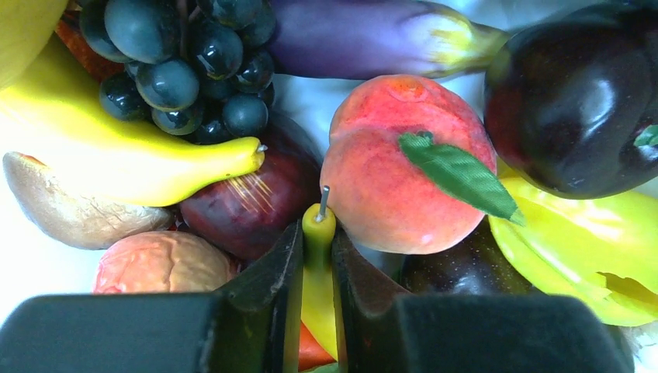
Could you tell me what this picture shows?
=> It shows a dark gripper reaching into a pile of colourful, artificial-looking fruits and vegetables on a pale surface.
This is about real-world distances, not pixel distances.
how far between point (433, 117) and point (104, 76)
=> 12.3 cm.
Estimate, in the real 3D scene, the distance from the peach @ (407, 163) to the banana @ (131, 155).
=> 9.9 cm.
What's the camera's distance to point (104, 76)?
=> 12.7 cm.
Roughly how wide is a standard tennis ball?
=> A standard tennis ball is about 6.7 centimetres in diameter.
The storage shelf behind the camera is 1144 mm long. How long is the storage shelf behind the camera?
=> 1144 mm
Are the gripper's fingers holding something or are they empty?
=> They look closed around a thin yellow item with a stem at its tip.
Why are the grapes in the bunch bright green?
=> They aren't bright green; the grapes are a dark blue-black colour.
